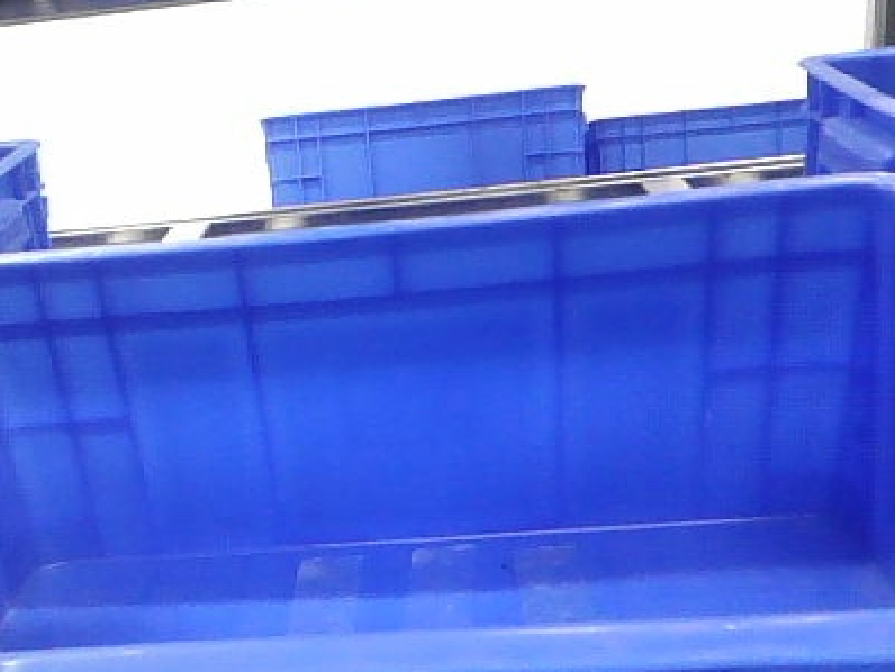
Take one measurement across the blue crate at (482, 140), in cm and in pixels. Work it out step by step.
Real size ~ 39.6 cm
Opposite edges: (267, 163), (583, 129)
Apparent size = sqrt((583 - 267)**2 + (163 - 129)**2) = 318 px
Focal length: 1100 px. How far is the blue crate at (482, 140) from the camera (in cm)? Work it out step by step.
Distance = focal length * real size / apparent size = 1100 * 39.6 / 318 = 137.0 cm
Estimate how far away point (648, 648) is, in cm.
19.5
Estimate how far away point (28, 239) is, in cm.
73.8
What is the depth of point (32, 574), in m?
0.547
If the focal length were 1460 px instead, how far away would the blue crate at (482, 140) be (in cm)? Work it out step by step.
Distance = focal length * real size / apparent size = 1460 * 39.6 / 318 = 181.8 cm
